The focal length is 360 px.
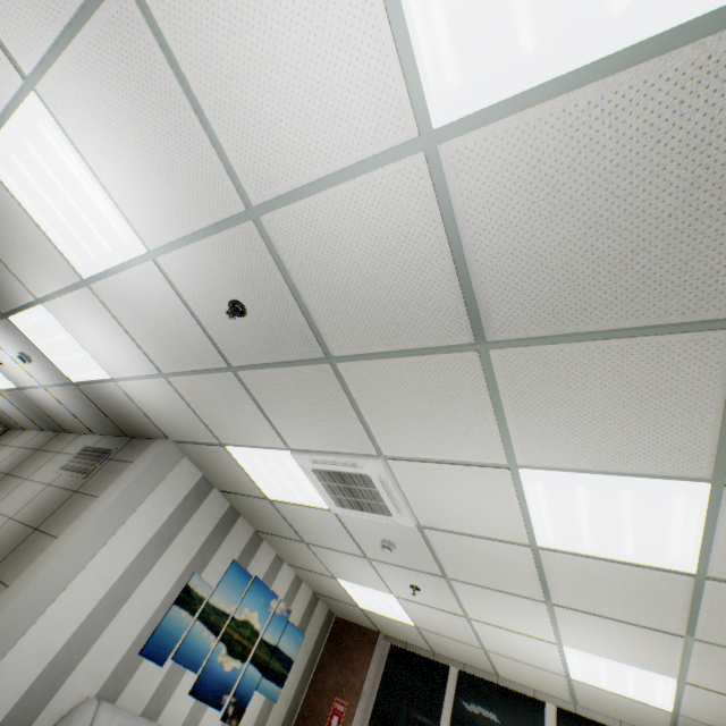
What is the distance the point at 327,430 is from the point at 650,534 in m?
2.31

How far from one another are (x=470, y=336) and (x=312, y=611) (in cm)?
663

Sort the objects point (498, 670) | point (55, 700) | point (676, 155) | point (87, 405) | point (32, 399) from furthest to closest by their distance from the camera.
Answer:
1. point (32, 399)
2. point (498, 670)
3. point (87, 405)
4. point (55, 700)
5. point (676, 155)

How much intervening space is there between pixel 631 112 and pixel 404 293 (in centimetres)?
107

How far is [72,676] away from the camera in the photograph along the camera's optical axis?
354cm

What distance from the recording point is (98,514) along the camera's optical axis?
3793mm

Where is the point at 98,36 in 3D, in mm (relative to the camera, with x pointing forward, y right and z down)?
(1667, -1216, -1498)

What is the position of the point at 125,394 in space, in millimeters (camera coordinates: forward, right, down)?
(4141, -2711, 356)

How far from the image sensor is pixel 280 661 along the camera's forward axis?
5742mm

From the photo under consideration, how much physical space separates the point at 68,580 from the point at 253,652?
10.0ft

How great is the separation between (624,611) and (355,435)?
8.83ft

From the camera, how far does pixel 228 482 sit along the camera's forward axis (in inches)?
184

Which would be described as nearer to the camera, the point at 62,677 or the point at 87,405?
the point at 62,677

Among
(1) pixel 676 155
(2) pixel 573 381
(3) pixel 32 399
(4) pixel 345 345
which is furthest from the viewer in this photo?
(3) pixel 32 399

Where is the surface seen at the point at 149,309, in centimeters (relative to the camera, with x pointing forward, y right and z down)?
(289, -170, -43)

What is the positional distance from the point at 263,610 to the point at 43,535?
3.16 meters

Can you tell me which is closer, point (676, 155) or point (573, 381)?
point (676, 155)

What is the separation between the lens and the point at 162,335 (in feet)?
10.0

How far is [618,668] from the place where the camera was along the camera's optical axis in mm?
3734

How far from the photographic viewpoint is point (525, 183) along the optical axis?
4.56ft

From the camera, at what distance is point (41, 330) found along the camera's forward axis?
3.93 m

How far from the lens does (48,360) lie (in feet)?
14.4
